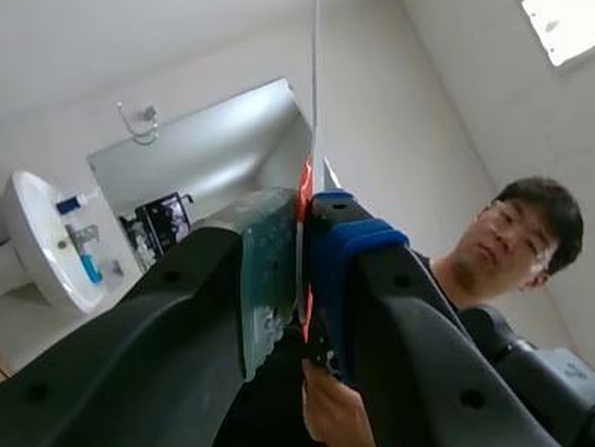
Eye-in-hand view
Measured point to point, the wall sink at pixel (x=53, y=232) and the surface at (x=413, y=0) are 167 cm apart.
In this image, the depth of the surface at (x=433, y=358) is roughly 7 cm.
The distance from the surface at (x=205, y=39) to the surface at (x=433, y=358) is 231 cm.
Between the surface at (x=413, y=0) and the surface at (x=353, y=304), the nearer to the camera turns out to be the surface at (x=353, y=304).
